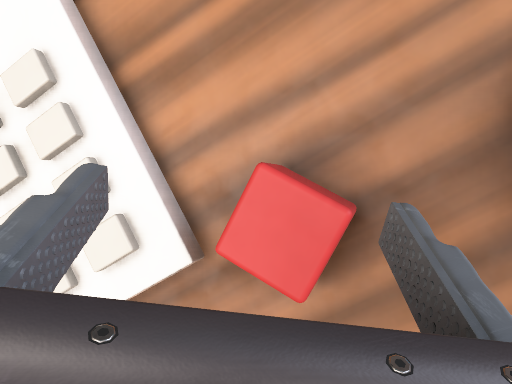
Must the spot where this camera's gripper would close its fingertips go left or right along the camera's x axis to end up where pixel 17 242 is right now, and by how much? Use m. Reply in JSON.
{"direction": "left", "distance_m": 0.059}

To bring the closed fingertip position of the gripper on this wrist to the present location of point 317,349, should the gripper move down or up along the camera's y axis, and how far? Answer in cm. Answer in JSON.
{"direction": "down", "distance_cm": 2.2}

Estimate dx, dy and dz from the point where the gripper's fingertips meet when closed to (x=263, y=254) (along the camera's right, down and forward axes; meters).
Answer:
(0.007, 0.029, 0.063)

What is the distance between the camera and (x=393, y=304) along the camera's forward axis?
0.840ft

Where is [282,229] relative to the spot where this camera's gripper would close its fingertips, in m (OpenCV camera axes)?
(0.017, 0.015, 0.060)

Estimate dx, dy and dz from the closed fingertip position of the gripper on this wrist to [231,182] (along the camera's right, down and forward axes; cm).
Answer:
(-1.4, -1.2, 12.0)

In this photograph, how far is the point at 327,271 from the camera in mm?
267

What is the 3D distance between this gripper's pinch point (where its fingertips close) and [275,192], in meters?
0.062

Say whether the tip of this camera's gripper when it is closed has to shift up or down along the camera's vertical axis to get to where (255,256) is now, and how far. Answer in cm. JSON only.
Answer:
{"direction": "down", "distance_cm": 3.1}

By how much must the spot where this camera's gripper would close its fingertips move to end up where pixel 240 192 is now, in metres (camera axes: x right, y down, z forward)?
(-0.008, -0.005, 0.119)

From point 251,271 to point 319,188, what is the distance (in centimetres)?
6.2

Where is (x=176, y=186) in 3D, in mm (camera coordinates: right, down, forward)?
(-58, -4, 296)

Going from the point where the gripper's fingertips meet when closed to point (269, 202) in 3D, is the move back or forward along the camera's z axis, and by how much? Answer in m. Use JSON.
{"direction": "forward", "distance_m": 0.061}

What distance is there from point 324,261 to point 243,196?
5.7 centimetres

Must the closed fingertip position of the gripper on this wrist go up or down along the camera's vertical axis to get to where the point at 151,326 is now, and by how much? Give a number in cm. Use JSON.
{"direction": "down", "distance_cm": 1.8}

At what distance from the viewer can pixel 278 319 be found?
0.076m

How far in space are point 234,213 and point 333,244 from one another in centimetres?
5.8

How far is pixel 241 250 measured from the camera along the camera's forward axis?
23.1 cm

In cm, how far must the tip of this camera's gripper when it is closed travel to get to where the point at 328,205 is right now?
6.7

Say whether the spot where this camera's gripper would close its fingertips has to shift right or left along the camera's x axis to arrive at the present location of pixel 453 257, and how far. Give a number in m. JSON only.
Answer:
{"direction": "right", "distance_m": 0.065}
